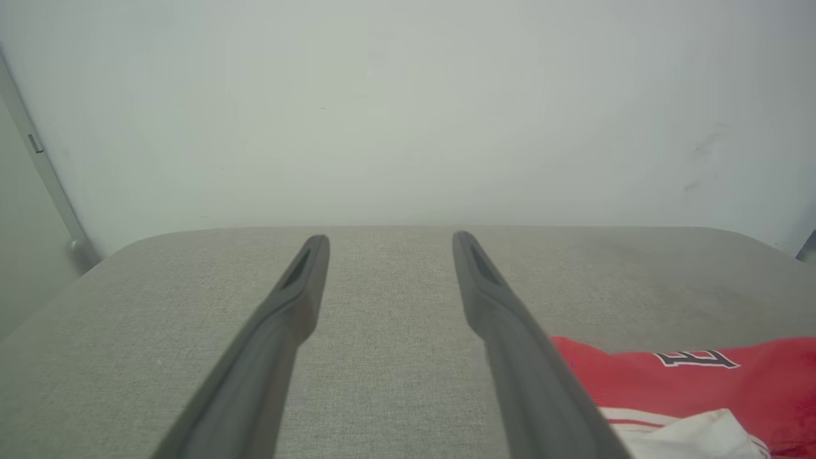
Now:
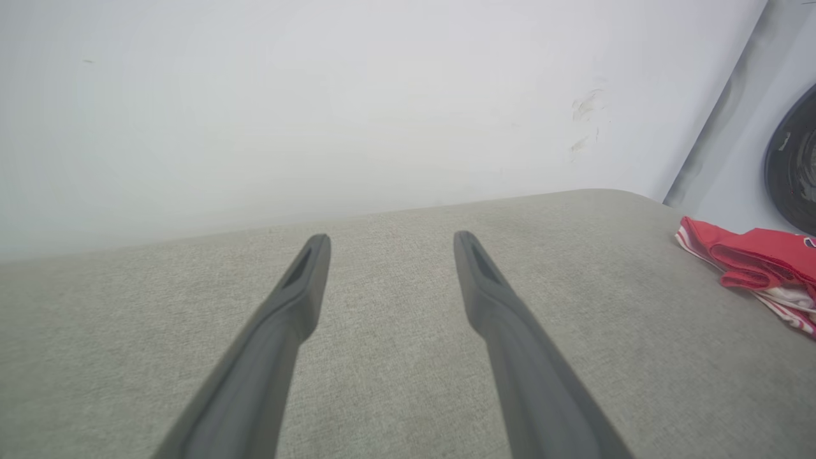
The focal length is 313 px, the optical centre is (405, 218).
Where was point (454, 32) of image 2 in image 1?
[575, 87]
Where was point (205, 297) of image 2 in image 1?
[398, 259]
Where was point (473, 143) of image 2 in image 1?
[583, 176]
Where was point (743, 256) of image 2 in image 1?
out of view
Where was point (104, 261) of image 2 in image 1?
[331, 232]
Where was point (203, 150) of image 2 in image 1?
[377, 169]
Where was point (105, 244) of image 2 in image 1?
[304, 226]
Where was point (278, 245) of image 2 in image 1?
[433, 237]
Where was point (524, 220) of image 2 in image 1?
[623, 244]
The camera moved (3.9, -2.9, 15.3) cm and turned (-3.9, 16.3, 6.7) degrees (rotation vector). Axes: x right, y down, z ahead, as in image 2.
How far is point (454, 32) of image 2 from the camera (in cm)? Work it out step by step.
Same point in image 1: (575, 87)
Lens distortion: small
With the camera's turn undone = (575, 87) rotated by (3.9, -16.3, -6.7) degrees = (460, 62)
Disparity in y = 62 − 32 = 30 px
Pixels from centre = 62 − 218 = -156 px
Depth = (focal length × move down − pixels from centre × move ahead) / disparity = (313 × (-2.9) − (-156) × 15.3) / 30 = (-907.7 − (-2386.8)) / 30 = 1479.1 / 30 = 49.3 cm
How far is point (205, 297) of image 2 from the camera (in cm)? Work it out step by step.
Same point in image 1: (398, 259)
Lens distortion: small
With the camera's turn undone = (398, 259) rotated by (3.9, -16.3, -6.7) degrees = (310, 245)
Disparity in x = 310 − 205 = 105 px
Pixels from centre = 310 − 405 = -95 px
Depth = (focal length × move right − pixels from centre × move ahead) / disparity = (313 × 3.9 − (-95) × 15.3) / 105 = (1220.7 − (-1453.5)) / 105 = 2674.2 / 105 = 25.5 cm
